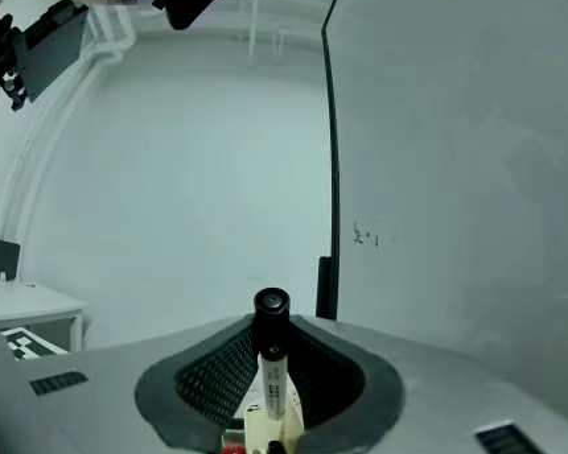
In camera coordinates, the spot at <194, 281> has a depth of 119.8 centimetres.
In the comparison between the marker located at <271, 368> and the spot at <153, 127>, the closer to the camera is the marker located at <271, 368>.
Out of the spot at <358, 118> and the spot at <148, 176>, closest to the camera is the spot at <358, 118>.
